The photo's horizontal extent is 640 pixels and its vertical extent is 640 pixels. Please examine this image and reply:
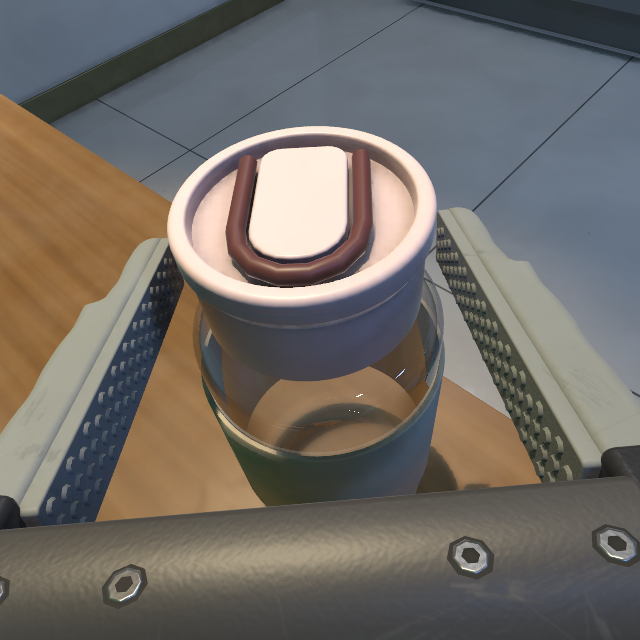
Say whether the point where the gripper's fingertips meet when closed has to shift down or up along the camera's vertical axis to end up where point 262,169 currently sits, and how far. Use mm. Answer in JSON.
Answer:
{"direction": "up", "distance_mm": 19}

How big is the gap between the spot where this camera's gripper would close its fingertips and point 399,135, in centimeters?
160.1

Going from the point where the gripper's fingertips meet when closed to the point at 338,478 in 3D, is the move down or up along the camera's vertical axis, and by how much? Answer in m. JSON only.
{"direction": "down", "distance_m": 0.075}

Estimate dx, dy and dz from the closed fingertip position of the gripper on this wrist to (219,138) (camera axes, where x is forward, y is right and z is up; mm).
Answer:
(1558, -323, 569)

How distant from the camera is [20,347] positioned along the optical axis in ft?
1.13

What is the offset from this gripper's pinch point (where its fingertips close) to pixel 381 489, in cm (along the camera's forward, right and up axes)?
(2.6, 2.6, -8.4)

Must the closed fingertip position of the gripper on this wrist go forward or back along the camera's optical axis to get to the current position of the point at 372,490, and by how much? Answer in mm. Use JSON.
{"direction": "forward", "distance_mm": 22}

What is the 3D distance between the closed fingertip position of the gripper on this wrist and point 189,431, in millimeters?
168

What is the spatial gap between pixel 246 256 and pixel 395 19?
2.38 m

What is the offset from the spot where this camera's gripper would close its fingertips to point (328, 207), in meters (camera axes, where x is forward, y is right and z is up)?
(-0.032, 0.006, 0.006)

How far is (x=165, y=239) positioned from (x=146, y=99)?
2.01 meters

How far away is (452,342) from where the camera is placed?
45.35 inches

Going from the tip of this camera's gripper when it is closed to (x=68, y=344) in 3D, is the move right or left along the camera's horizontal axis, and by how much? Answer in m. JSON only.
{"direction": "left", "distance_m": 0.051}

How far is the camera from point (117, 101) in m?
1.93

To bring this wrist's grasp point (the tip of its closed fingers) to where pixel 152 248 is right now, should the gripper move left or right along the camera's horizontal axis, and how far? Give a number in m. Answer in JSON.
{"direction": "left", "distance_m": 0.045}

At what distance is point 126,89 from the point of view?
1.98 meters

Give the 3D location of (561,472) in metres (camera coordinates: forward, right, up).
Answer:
(0.084, 0.038, -0.024)

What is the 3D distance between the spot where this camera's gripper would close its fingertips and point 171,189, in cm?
152.2

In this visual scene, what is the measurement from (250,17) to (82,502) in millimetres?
2570

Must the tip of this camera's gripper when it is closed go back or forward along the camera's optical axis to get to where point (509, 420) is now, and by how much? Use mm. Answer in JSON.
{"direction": "forward", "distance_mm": 116}
